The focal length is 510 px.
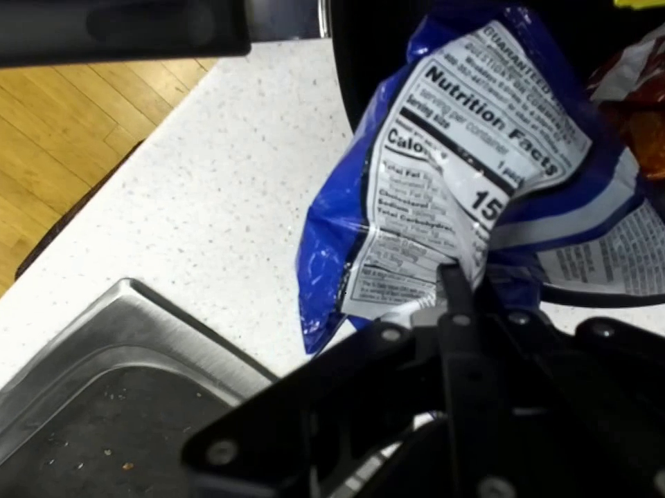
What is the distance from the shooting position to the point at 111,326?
344mm

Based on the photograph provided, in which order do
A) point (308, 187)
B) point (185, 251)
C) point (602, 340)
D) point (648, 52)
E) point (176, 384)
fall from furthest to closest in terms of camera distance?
point (176, 384)
point (185, 251)
point (308, 187)
point (648, 52)
point (602, 340)

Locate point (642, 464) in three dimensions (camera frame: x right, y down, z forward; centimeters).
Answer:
(4.4, 3.1, 7.0)

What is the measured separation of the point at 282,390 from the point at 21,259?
149.9cm

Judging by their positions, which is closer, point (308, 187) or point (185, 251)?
point (308, 187)

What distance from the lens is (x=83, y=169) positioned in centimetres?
123.6

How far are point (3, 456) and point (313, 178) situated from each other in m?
0.337

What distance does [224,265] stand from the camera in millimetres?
319

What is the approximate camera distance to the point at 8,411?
38.7 cm

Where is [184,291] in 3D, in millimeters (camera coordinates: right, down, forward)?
(-93, 27, 330)

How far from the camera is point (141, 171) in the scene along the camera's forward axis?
29.1 cm

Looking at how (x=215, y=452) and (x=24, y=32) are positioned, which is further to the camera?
(x=24, y=32)

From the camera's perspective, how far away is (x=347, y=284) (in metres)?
0.163

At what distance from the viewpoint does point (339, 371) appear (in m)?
0.107

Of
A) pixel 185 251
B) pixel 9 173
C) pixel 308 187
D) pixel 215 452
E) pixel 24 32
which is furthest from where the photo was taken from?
pixel 9 173

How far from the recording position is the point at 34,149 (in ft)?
4.002

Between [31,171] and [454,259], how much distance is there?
1.339 meters

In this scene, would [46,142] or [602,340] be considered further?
[46,142]

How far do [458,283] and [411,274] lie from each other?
0.020m

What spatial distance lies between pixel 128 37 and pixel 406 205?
0.113 m

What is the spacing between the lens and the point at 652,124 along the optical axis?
23.4cm

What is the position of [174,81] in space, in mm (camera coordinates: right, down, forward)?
(-339, -364, 1119)

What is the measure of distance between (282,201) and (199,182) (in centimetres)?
4.7
